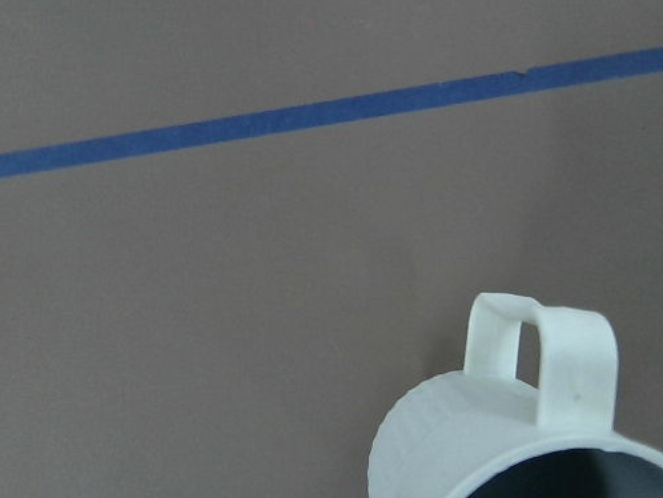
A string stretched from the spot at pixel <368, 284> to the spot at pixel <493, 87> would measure 9.7 cm.
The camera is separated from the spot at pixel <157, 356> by 26.5 cm.
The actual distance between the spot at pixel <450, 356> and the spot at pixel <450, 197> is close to 6.7 cm.
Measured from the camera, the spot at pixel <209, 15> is 26.1 cm away.
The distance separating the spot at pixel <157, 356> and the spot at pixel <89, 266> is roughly 4.7 cm.
